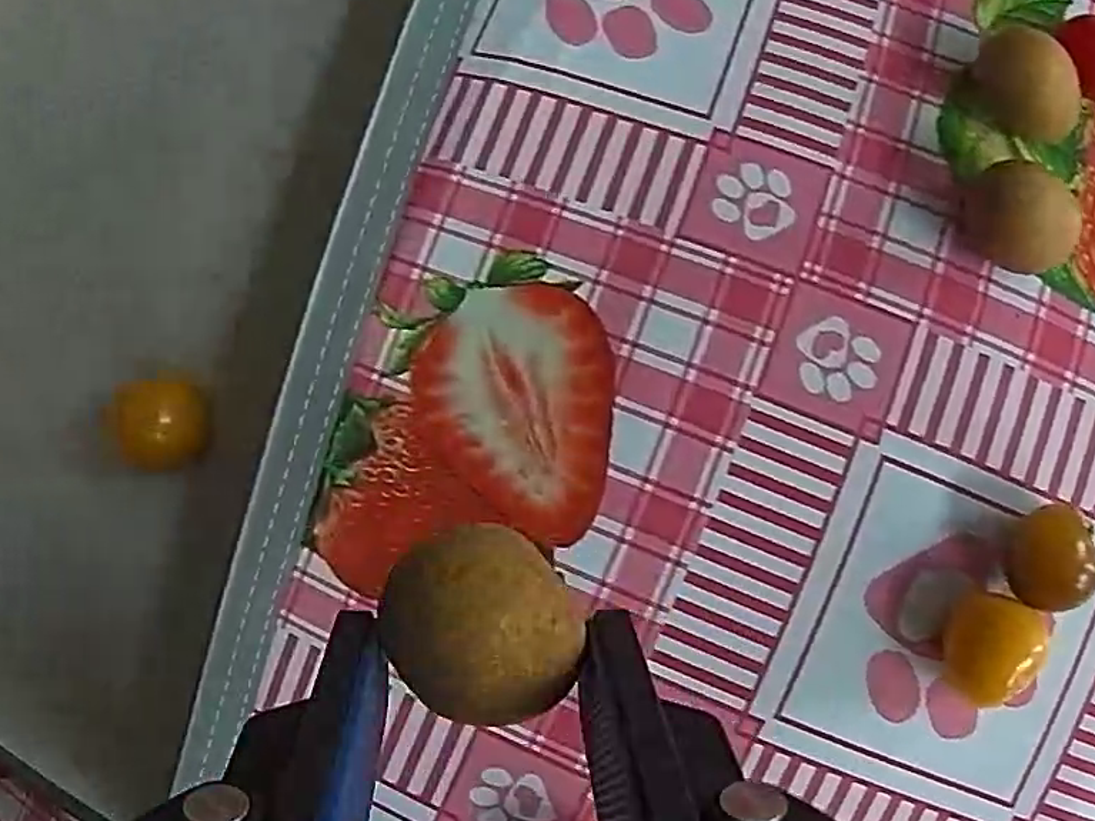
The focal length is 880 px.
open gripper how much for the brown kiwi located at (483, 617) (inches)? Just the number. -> 1.0
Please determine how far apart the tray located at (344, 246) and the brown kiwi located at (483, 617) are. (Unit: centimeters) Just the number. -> 10.2
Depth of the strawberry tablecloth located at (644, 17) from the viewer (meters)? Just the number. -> 0.202
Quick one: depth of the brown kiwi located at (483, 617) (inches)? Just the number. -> 4.2
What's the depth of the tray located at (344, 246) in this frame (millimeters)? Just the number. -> 183
